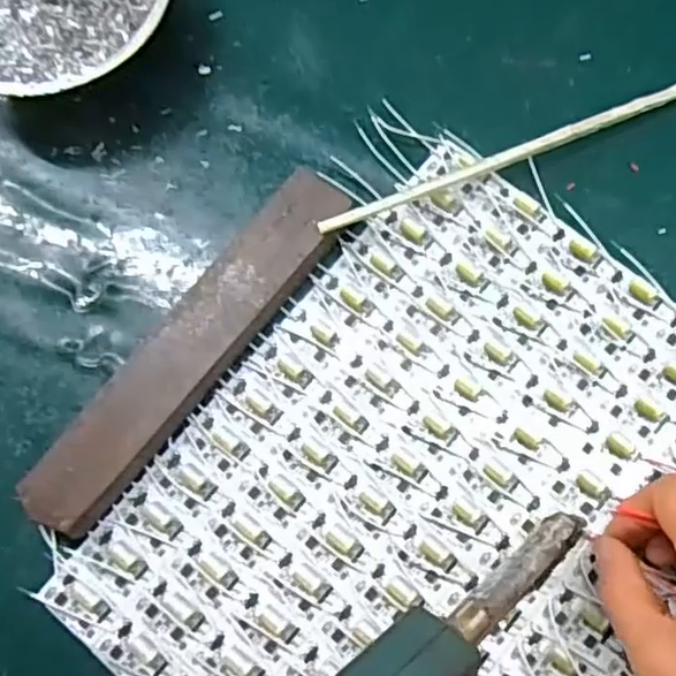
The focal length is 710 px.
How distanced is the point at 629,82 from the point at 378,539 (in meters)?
0.262

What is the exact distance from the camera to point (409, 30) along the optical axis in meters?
0.391

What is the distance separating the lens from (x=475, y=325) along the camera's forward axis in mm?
336

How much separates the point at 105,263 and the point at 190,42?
0.130 metres

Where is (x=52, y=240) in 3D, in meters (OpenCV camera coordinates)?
(-0.142, -0.048, 0.378)

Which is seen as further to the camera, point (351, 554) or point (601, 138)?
point (601, 138)

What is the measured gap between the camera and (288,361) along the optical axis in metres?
0.340

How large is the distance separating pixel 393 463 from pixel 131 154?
21.1cm

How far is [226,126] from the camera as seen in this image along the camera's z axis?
0.386m

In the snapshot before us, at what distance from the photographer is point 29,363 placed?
363mm

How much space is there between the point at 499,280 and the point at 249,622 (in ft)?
0.639

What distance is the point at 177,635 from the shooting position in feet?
1.018

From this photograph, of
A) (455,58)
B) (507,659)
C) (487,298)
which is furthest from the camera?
(455,58)

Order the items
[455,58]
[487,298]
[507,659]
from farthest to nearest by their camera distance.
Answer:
[455,58] → [487,298] → [507,659]

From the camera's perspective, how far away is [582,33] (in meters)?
0.377

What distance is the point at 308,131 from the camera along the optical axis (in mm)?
380

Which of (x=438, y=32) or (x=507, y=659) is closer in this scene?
(x=507, y=659)

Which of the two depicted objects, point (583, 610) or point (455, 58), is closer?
point (583, 610)

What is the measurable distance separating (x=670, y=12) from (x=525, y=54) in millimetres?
79

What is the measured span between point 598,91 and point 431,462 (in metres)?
0.209

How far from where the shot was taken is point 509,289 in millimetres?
339

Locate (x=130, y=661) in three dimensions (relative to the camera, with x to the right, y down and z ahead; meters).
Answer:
(-0.090, 0.142, 0.311)

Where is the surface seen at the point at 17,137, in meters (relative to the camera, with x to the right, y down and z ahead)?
(-0.168, -0.105, 0.406)
